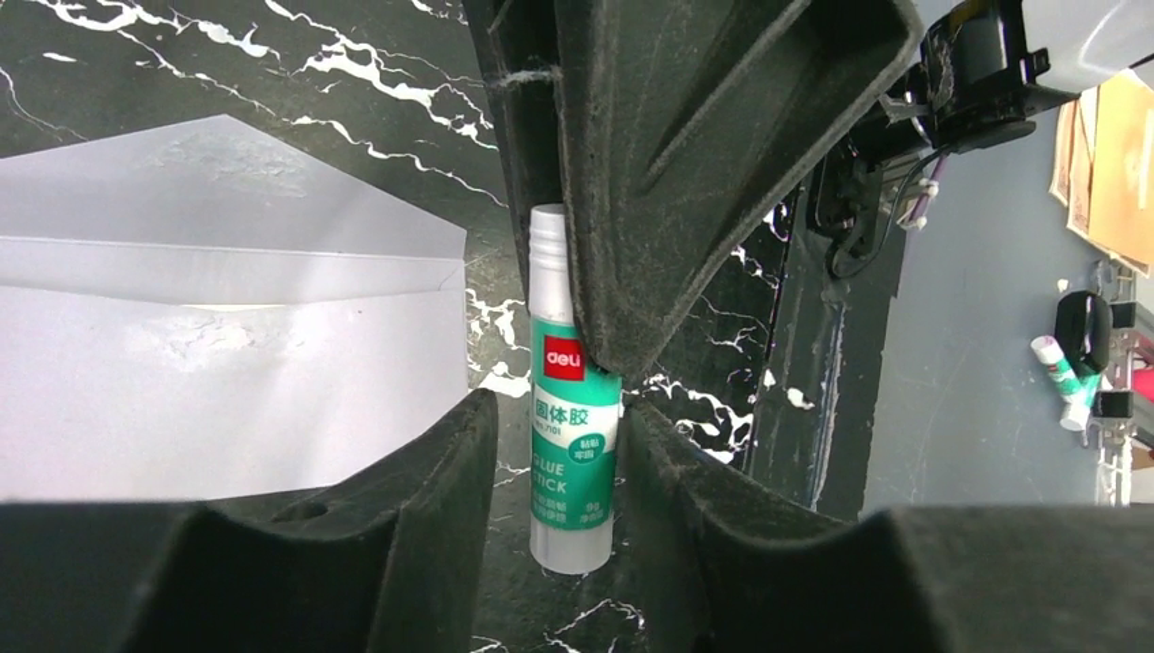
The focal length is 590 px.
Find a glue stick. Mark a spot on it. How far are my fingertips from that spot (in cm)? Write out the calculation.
Where the fingertips would meet: pixel (556, 402), depth ≈ 14.9 cm
Glue stick: pixel (574, 388), depth ≈ 11.8 cm
Forward = object depth - fingertip depth = 11.8 - 14.9 = -3.1 cm
Right of the fingertips ≈ 0.4 cm
Down from the fingertips ≈ -0.6 cm
Straight-line distance = sqrt(forward^2 + right^2 + down^2) = sqrt((-3.1)^2 + 0.4^2 + (-0.6)^2) = 3.2 cm
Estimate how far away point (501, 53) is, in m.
0.110
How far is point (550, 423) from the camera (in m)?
0.123
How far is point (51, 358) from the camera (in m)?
0.229
